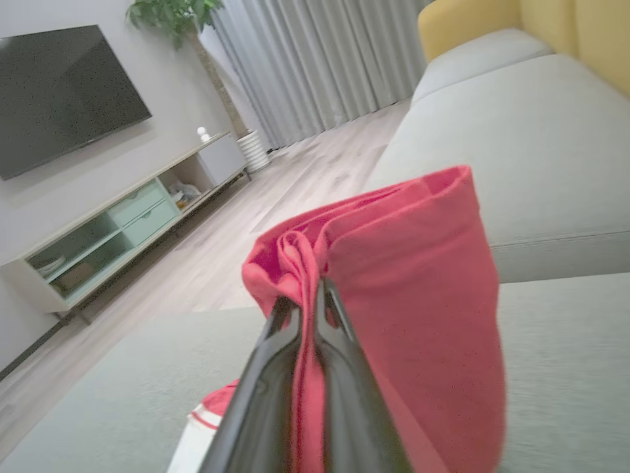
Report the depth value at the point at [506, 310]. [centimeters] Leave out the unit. 29.3
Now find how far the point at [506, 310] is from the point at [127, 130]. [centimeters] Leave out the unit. 285.1
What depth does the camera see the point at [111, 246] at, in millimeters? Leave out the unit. 2056
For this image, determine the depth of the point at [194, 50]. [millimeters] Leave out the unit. 3225
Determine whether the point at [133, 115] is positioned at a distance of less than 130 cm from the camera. no
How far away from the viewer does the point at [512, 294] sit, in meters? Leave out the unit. 0.315
